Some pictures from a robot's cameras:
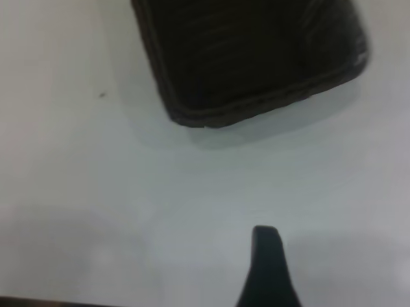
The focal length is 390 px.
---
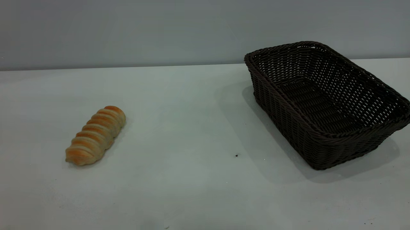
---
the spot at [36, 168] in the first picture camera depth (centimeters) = 52
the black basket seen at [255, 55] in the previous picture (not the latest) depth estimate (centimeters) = 49
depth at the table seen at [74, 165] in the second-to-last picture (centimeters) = 51
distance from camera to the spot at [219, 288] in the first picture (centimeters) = 45
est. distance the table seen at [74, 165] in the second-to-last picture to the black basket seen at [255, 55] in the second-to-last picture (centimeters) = 27
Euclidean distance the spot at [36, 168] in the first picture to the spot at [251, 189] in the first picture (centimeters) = 28
